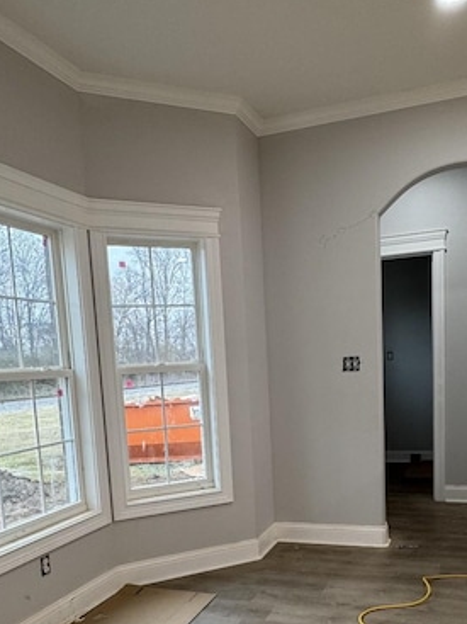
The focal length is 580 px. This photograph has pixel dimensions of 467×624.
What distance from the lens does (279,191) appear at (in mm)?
4248

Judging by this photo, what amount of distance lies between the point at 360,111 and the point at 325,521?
2.72 meters

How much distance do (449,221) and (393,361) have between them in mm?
2282

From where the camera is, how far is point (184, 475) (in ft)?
11.9

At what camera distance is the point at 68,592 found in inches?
112

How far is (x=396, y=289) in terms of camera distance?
7.10m

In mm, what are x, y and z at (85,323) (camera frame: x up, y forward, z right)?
(-105, 3285, -810)

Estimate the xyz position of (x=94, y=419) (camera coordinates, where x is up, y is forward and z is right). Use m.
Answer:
(-0.63, 3.25, -0.78)

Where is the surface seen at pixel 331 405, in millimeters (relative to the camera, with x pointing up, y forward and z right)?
(-678, 3960, 689)

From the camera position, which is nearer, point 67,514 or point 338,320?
point 67,514

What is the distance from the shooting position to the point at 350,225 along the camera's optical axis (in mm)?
4030

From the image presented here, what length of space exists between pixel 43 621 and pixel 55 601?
0.13 meters

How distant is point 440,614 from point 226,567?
4.65 feet

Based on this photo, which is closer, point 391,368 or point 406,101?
point 406,101

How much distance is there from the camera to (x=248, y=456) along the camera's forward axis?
3.74 m

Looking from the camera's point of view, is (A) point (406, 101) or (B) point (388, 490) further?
(B) point (388, 490)

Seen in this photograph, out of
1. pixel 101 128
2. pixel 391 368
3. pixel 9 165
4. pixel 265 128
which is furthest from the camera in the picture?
pixel 391 368

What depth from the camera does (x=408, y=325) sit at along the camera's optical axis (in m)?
7.00

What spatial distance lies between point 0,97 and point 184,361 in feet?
5.38

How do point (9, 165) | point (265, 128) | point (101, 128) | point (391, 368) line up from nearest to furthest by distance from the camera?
point (9, 165) → point (101, 128) → point (265, 128) → point (391, 368)

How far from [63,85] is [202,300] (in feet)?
4.39

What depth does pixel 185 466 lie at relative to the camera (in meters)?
3.63

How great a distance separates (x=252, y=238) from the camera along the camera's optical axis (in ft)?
13.4
